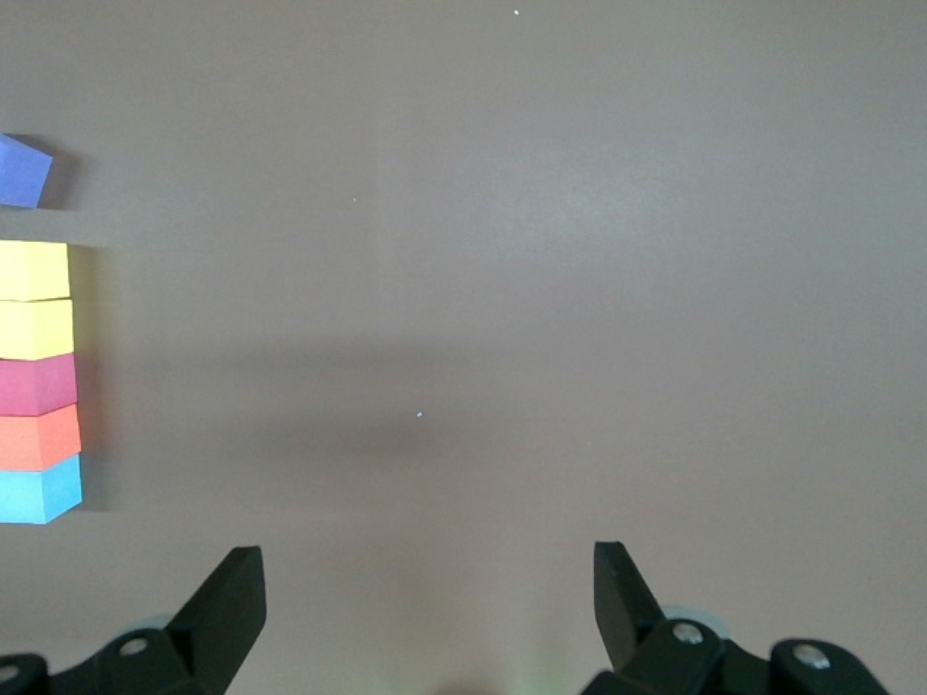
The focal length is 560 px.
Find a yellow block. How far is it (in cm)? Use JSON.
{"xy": [34, 267], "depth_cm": 57.4}
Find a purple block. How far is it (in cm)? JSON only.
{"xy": [23, 165], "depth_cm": 57.5}
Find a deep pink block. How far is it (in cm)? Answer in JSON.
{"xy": [39, 387], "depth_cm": 58.8}
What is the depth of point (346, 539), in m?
0.666
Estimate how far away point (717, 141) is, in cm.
58.7
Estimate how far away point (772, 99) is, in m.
0.579
